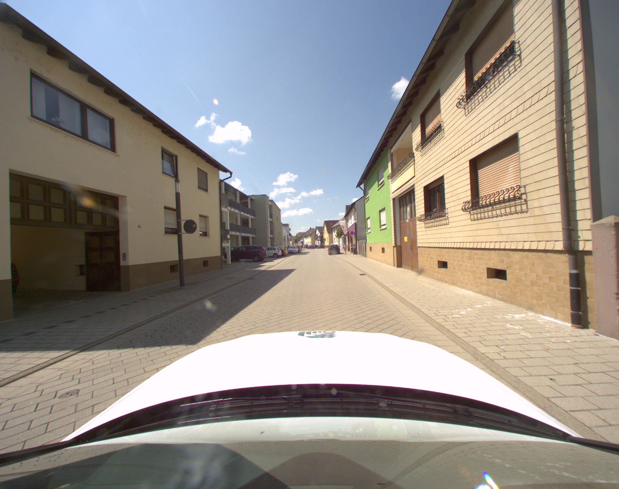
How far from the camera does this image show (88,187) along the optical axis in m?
7.53

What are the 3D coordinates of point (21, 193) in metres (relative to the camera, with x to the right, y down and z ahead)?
(-7.71, -1.30, 6.11)

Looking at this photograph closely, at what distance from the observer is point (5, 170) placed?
559 cm

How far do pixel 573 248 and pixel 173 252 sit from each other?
539 inches

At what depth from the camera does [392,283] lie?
8530 millimetres

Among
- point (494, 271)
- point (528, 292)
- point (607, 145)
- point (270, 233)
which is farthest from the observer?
point (270, 233)

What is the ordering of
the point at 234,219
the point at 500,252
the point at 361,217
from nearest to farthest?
the point at 500,252 → the point at 361,217 → the point at 234,219

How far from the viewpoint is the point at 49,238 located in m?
9.54

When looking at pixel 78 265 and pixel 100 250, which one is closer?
pixel 100 250

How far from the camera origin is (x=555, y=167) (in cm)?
378

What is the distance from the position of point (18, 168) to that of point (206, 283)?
261 inches

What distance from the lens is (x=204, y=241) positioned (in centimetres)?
1452

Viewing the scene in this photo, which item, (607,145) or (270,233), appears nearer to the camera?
(607,145)

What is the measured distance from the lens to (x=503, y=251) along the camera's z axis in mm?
5267

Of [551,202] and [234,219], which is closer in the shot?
[551,202]

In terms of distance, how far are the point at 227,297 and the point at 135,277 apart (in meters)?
4.65

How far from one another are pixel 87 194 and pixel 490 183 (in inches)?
480

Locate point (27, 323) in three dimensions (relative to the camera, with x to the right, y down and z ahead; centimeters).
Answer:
(-653, 180, 529)

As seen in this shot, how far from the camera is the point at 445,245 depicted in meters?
7.66

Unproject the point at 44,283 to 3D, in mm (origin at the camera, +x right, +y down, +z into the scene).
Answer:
(-10975, 1629, 9445)

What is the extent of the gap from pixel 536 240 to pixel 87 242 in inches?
544

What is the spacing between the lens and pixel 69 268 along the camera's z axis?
939cm

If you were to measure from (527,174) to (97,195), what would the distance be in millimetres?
12442
